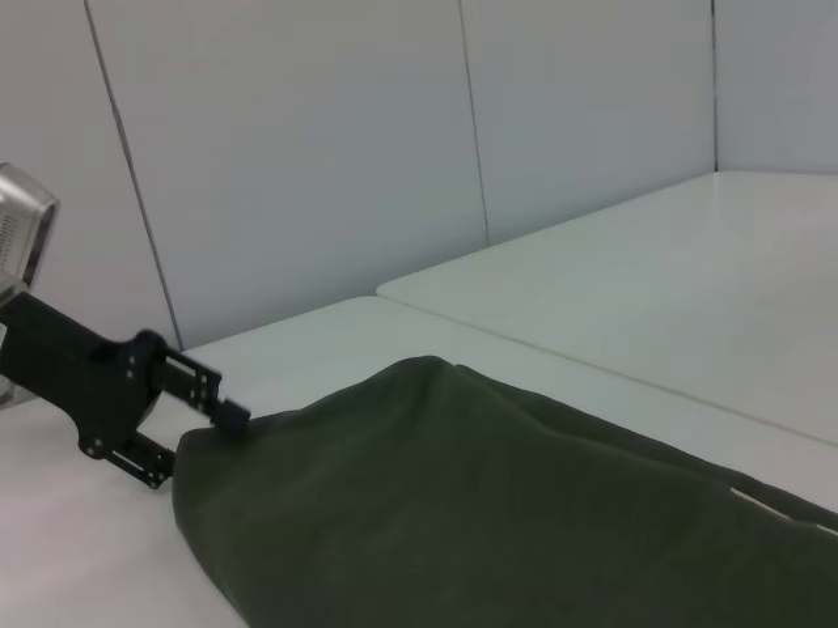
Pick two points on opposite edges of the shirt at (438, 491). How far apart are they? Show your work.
Real size ≈ 33.6 cm
Edge pixels: (173, 491), (787, 491)
Apparent size = 787 − 173 = 614 px
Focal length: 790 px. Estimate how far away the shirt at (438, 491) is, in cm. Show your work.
Depth = focal length × real size / apparent size = 790 × 33.6 / 614 = 43.2 cm
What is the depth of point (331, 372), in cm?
64.9
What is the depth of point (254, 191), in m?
0.801
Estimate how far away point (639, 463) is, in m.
0.442
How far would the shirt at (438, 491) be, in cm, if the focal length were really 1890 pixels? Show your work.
Depth = focal length × real size / apparent size = 1890 × 33.6 / 614 = 103.4 cm
